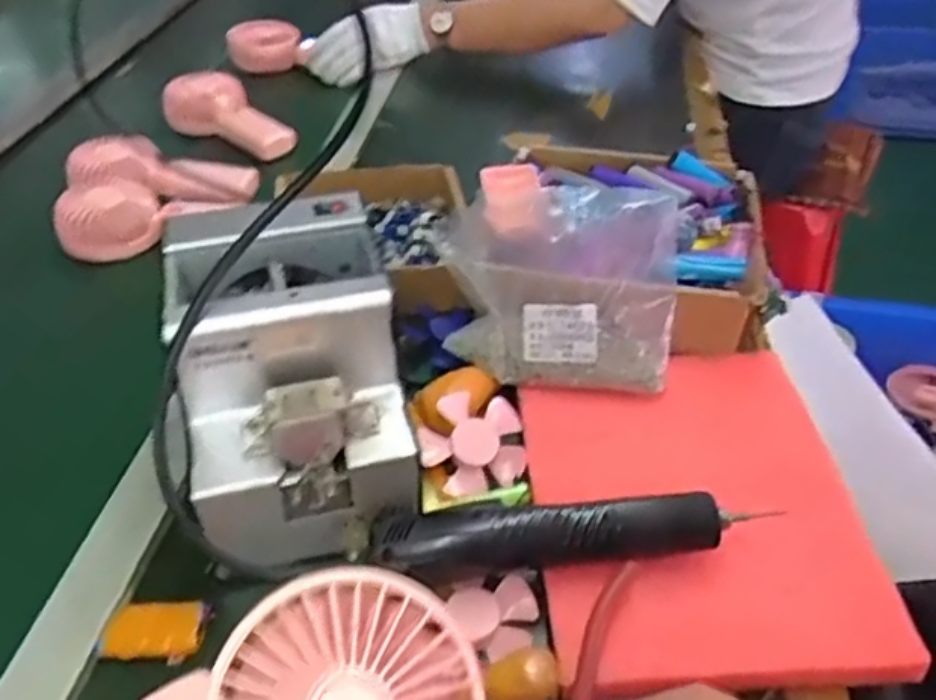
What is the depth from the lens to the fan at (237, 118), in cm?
94.0
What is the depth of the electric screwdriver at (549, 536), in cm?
48.2
